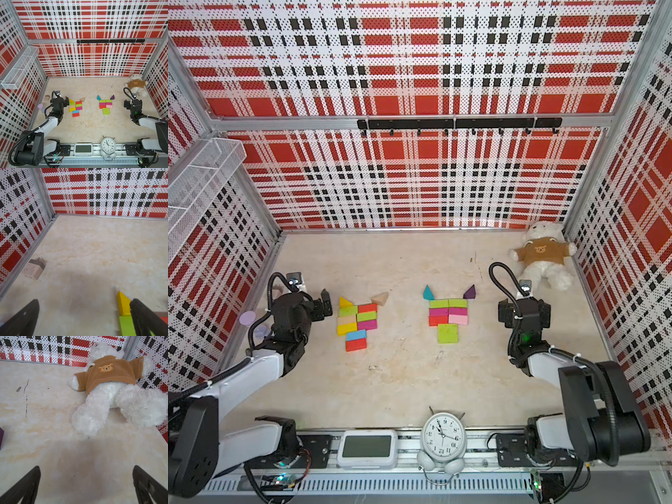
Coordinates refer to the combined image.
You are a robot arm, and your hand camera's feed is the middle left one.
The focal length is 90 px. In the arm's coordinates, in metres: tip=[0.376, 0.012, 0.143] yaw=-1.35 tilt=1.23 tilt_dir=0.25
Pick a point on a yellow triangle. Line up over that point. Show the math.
Yellow triangle: at (122, 304)
Where the gripper would land: (89, 326)
Gap right in the picture: about 0.067 m
Gap up in the picture: about 0.029 m
Picture right, in the arm's axes = (cos(yaw), sin(yaw)) = (cos(-1.35), sin(-1.35)) = (0.219, -0.976)
Picture up, in the arm's axes = (-sin(yaw), cos(yaw)) = (0.976, 0.219)
Move = gap right * picture right + gap up * picture up = 0.067 * (0.219, -0.976) + 0.029 * (0.976, 0.219) = (0.043, -0.059) m
New position = tip + move = (0.376, 0.012) + (0.043, -0.059) = (0.419, -0.047) m
Length of the move = sqrt(0.043^2 + (-0.059)^2) = 0.073 m
Already lined up (within 0.02 m)? 0.073 >= 0.02, so no
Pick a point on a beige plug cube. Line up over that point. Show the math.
Beige plug cube: at (33, 269)
Where the gripper would land: (89, 326)
Gap right in the picture: about -0.145 m
Gap up in the picture: about 0.113 m
Picture right, in the arm's axes = (cos(yaw), sin(yaw)) = (cos(-1.35), sin(-1.35)) = (0.219, -0.976)
Picture up, in the arm's axes = (-sin(yaw), cos(yaw)) = (0.976, 0.219)
Move = gap right * picture right + gap up * picture up = -0.145 * (0.219, -0.976) + 0.113 * (0.976, 0.219) = (0.079, 0.166) m
New position = tip + move = (0.376, 0.012) + (0.079, 0.166) = (0.455, 0.178) m
Length of the move = sqrt(0.079^2 + 0.166^2) = 0.184 m
Already lined up (within 0.02 m)? 0.184 >= 0.02, so no
